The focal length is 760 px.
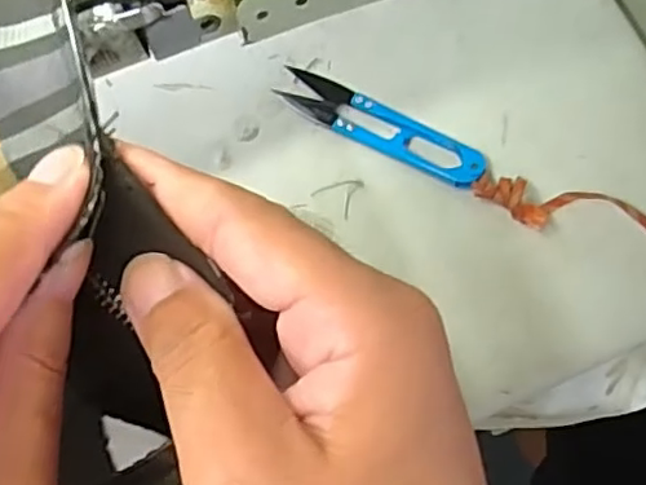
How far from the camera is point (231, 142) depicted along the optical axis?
34.5 centimetres

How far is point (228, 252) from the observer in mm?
178

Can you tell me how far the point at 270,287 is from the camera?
0.173 metres

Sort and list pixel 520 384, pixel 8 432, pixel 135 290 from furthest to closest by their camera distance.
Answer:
pixel 520 384 → pixel 135 290 → pixel 8 432

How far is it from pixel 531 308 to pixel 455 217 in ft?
0.161

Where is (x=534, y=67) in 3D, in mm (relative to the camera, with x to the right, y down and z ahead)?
(96, -80, 342)

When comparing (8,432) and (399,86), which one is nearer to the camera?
(8,432)

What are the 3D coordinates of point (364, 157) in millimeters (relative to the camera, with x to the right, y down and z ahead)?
(19, -38, 334)

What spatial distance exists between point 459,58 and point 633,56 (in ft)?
0.256

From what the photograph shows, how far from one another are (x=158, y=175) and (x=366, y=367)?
0.070m

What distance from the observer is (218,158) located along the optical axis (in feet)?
1.122

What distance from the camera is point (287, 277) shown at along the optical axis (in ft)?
0.557

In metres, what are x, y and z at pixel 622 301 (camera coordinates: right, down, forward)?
(0.121, 0.024, 0.301)

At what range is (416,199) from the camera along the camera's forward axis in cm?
32.4

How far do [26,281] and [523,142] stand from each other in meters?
0.231

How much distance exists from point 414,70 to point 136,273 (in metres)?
0.199

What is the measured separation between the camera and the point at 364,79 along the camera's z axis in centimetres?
34.8

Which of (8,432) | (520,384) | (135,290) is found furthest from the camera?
(520,384)

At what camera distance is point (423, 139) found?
33.3 centimetres

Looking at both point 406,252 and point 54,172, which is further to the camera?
point 406,252

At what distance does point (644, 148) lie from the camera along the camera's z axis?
32.1 cm

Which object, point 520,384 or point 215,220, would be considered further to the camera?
point 520,384
